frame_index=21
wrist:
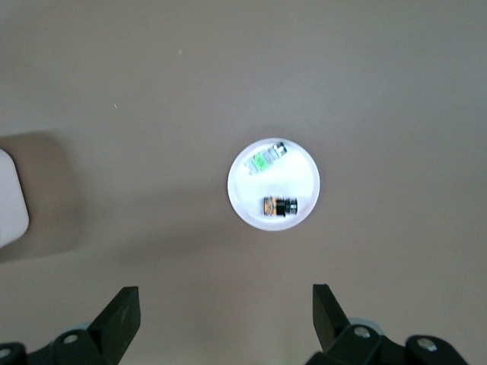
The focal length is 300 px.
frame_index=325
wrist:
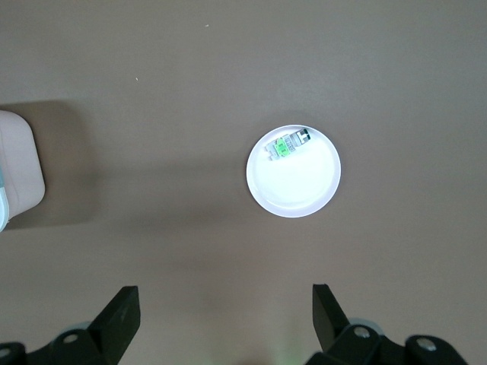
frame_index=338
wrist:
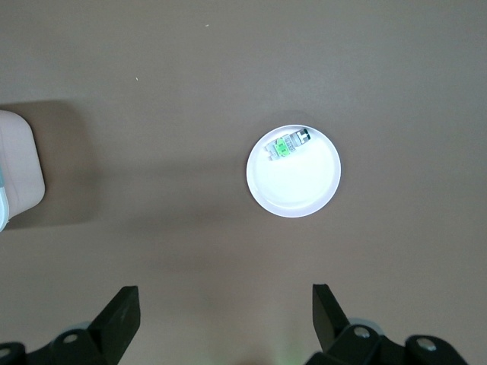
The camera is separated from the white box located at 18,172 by 52.3 cm.
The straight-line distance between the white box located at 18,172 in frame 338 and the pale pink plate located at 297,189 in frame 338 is 51.9 cm.
